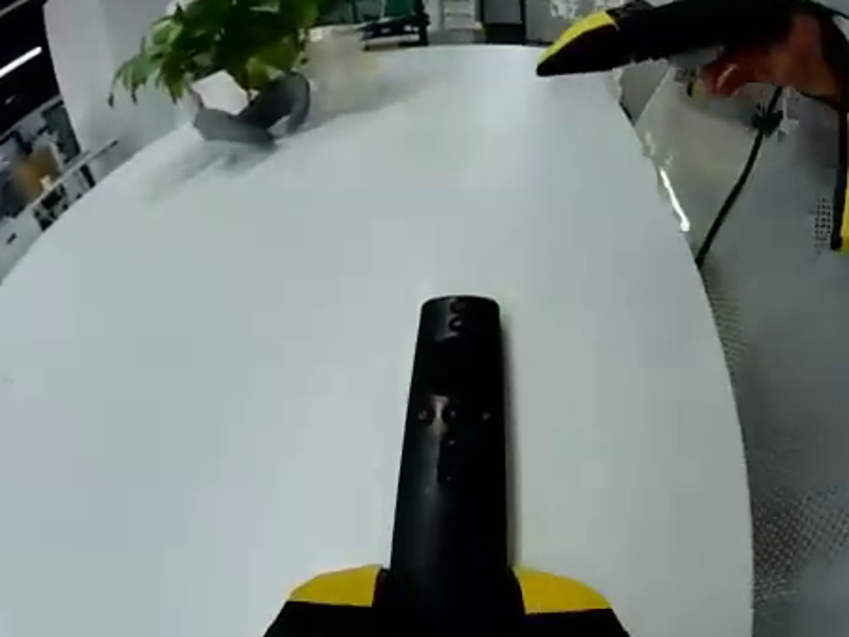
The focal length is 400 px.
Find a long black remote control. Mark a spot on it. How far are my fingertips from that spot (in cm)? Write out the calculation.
Where the fingertips would meet: pixel (444, 521), depth ≈ 12.4 cm
Long black remote control: pixel (451, 596), depth ≈ 9.9 cm
Forward = object depth − fingertip depth = 9.9 − 12.4 = -2.5 cm
Right of the fingertips ≈ 0.2 cm
Down from the fingertips ≈ 1.3 cm
Distance = √(forward² + right² + down²) = √((-2.5)² + 0.2² + 1.3²) = 2.8 cm
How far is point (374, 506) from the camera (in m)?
0.147
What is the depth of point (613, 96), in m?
0.510
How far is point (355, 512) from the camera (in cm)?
14.6
